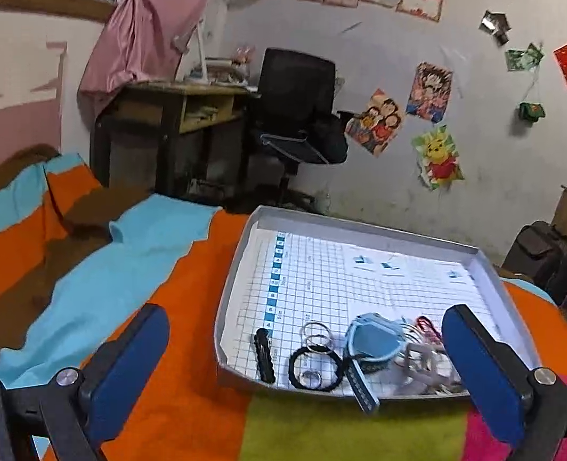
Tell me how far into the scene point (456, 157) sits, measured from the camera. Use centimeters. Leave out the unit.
187.2
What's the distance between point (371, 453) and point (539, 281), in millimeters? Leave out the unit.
1245
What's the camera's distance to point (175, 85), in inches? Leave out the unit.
37.7
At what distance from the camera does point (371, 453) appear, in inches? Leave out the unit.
9.3
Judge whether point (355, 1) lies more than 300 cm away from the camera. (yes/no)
no
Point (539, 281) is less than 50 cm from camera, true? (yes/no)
no
